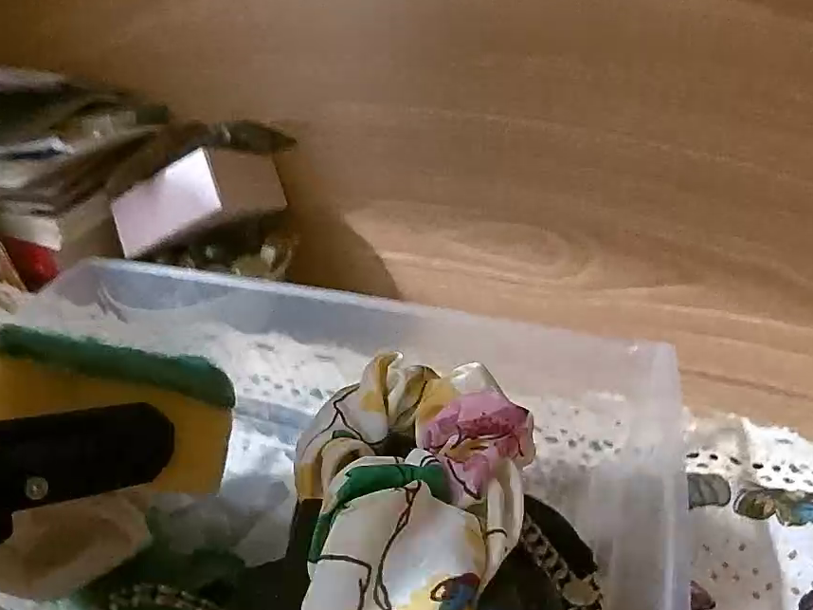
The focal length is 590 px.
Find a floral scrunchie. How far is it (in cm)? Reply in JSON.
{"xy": [412, 458], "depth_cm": 10.5}
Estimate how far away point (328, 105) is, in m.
0.300
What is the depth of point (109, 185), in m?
0.286
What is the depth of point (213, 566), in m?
0.173
